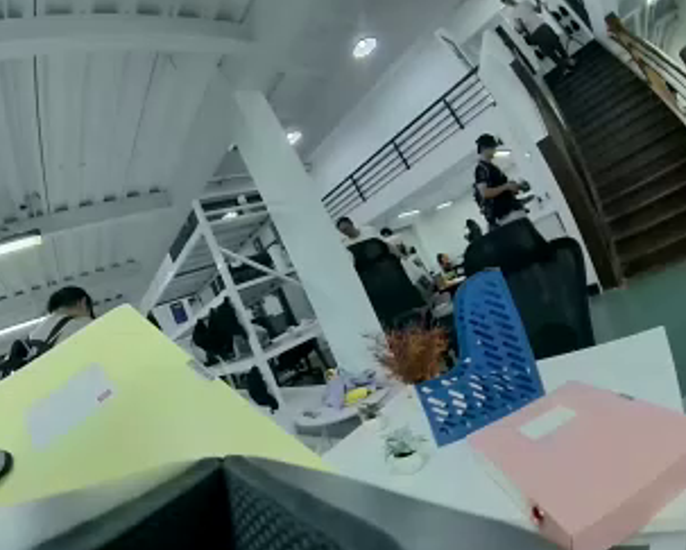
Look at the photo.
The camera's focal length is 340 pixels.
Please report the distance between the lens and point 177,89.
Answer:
196.5 cm
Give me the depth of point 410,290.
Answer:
235.0 cm
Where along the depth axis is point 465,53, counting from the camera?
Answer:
638.6 cm
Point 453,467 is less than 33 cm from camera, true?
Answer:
no
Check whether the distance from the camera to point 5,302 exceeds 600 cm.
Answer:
no
